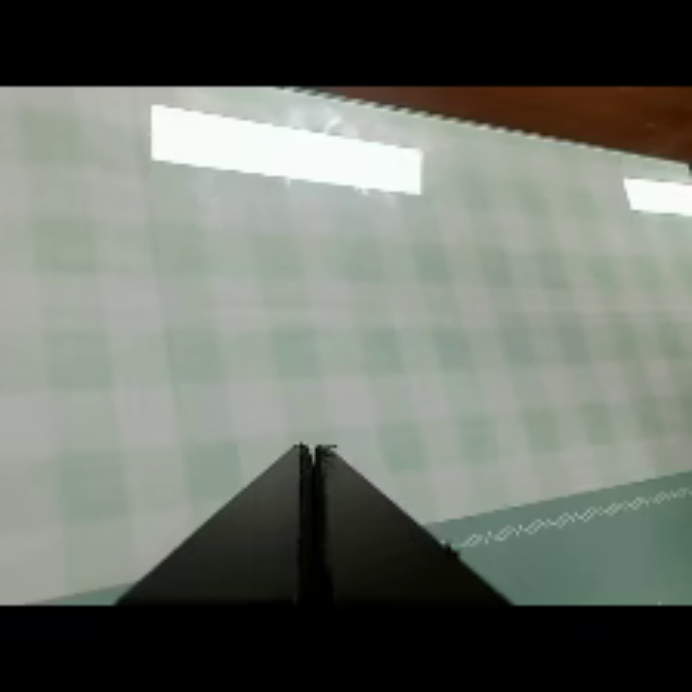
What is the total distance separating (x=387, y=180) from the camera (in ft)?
2.153

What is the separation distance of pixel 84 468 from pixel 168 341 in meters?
0.102

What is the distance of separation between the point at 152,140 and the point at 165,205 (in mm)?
53

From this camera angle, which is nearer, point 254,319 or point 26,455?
point 26,455

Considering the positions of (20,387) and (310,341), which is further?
(310,341)

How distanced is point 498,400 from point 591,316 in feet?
0.577

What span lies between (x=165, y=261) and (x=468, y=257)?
11.49 inches

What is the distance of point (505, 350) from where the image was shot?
66.2 centimetres

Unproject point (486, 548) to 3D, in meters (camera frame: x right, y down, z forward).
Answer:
(0.129, 0.150, 0.581)

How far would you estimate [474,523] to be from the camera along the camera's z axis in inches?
22.95

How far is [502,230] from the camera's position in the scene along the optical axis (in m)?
0.714

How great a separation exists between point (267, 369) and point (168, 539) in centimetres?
13.9

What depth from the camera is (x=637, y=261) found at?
0.816 meters

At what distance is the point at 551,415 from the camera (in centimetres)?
66.5

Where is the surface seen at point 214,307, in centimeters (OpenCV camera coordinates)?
(-7.6, -3.6, 52.4)

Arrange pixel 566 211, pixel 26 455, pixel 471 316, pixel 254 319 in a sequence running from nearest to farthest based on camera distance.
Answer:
1. pixel 26 455
2. pixel 254 319
3. pixel 471 316
4. pixel 566 211

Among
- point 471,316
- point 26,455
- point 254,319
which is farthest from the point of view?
point 471,316

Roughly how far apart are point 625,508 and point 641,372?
15.2cm

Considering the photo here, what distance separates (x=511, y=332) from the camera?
674 mm

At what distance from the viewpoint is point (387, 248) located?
62.9 cm

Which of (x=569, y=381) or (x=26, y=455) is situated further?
(x=569, y=381)

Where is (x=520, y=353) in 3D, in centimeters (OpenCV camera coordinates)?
(18.0, -0.4, 67.2)

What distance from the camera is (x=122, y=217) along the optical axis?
1.672 ft
